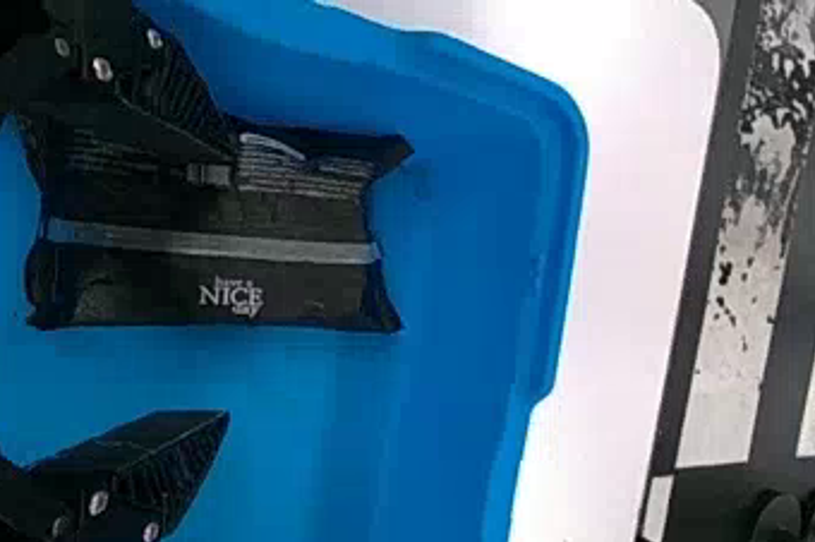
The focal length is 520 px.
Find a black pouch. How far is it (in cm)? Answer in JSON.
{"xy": [224, 243], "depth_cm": 19.1}
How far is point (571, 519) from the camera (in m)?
0.33
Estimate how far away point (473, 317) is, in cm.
22.2
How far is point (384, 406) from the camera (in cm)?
25.2
